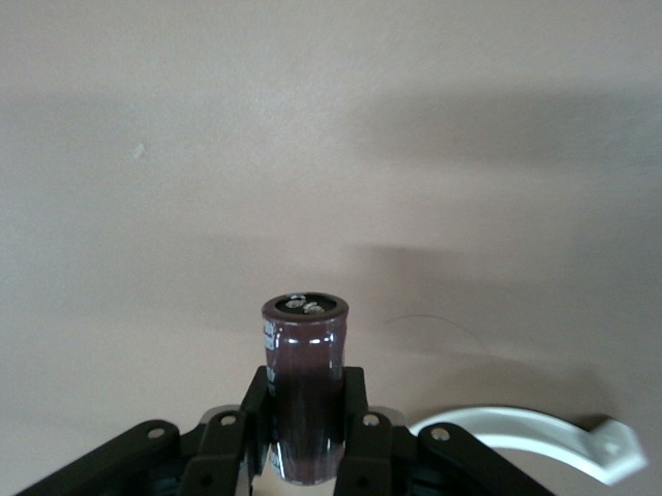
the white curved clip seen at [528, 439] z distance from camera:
8 inches.
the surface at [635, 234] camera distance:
8 inches.
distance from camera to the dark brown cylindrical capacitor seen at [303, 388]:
5 inches.
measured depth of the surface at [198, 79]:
8 inches.
